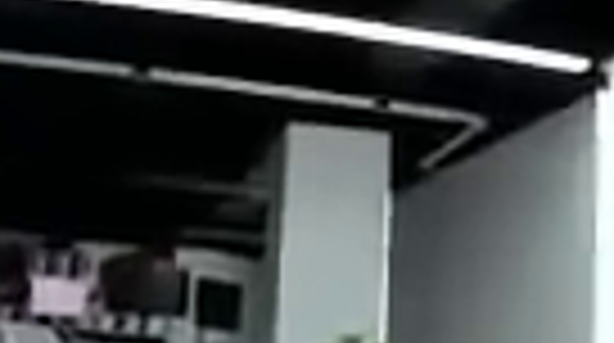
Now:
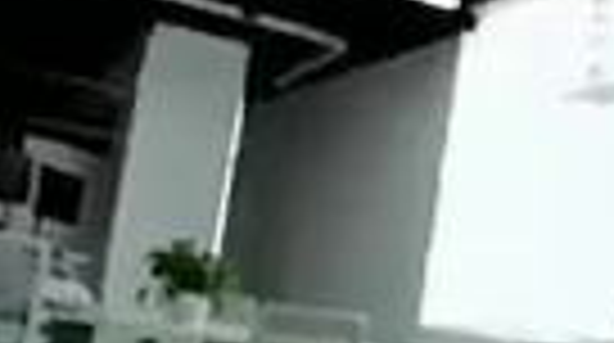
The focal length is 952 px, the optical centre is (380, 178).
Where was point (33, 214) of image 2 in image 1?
[195, 326]
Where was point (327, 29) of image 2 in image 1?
[462, 107]
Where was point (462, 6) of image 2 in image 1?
[593, 66]
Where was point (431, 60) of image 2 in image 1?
[570, 123]
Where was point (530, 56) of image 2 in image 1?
out of view
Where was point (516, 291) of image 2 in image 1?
out of view
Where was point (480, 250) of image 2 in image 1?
out of view
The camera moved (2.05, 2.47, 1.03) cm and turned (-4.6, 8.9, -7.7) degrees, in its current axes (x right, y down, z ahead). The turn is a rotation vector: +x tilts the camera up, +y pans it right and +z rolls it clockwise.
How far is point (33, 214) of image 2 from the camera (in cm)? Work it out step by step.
In image 1: (195, 326)
Lens distortion: too large to triangulate
Estimated depth ≈ 585.5 cm
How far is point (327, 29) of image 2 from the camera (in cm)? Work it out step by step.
In image 1: (462, 107)
Lens distortion: small
Without the rotation = (462, 107) rotated by (4.6, -8.9, 7.7) degrees = (328, 32)
Disparity in y = 32 − 29 = 3 px, too small to triangulate
Estimated depth ≈ 593.9 cm
